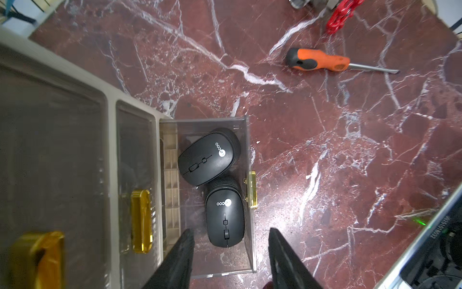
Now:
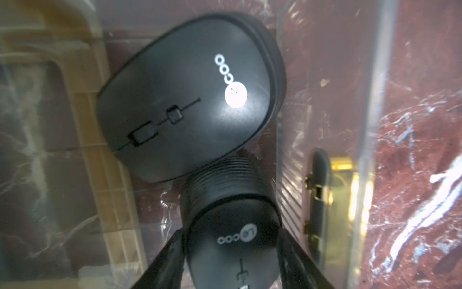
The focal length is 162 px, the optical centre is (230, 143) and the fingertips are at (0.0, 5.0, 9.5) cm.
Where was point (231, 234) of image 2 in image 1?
[221, 202]
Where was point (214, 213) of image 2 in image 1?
[215, 194]
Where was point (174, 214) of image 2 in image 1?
[196, 200]
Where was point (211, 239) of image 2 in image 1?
[214, 203]
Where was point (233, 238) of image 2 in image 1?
[222, 203]
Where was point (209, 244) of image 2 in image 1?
[213, 204]
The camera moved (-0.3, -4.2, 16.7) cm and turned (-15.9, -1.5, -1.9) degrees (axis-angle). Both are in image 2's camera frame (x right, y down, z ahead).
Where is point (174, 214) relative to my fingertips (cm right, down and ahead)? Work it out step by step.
Match in image 1: (196, 200)
Lens distortion: small
Corrected for the turn = (196, 200) rotated by (15.9, 1.5, 1.9) degrees = (201, 152)
Parallax in y = 152 - 214 = -62 px
Pixels from centre = 152 - 143 = 9 px
Depth = (focal length * move down - pixels from centre * move ahead) / parallax = (162 * (-4.2) - 9 * 16.7) / (-62) = (-680.4 - 150.3) / (-62) = -830.7 / (-62) = 13.4 cm
Right of the camera ≈ -4.6 cm
Down from the camera ≈ 5.5 cm
From the fingertips = (right, down, depth) - fingertips = (-4.6, 5.5, 13.4) - (0.0, 5.0, 9.5) = (-4.6, 0.5, 3.9) cm
Would the fingertips close on that exact spot? no
